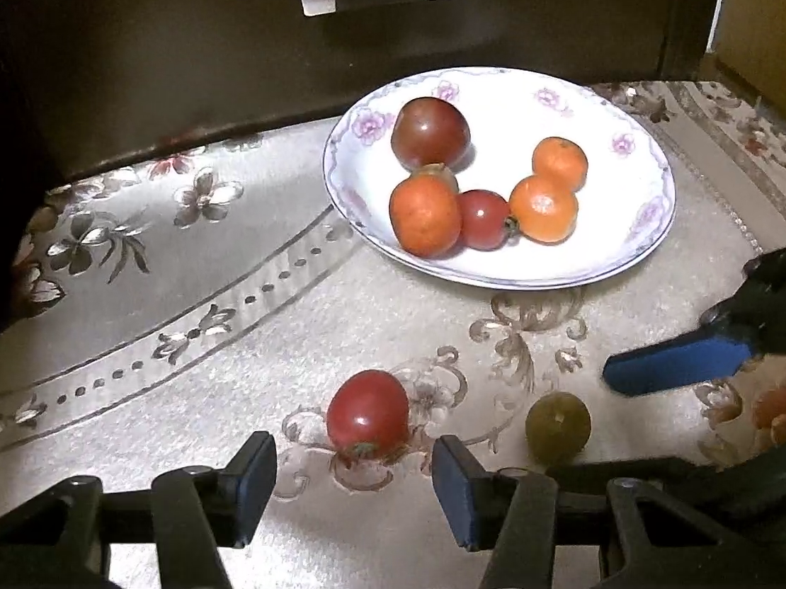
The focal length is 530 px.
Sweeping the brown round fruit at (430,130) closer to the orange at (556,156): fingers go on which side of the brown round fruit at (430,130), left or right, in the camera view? left
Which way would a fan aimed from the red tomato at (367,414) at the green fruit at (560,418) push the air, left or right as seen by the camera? right
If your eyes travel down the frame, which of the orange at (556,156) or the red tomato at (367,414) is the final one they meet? the red tomato
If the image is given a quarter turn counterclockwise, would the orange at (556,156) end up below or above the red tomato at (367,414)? above
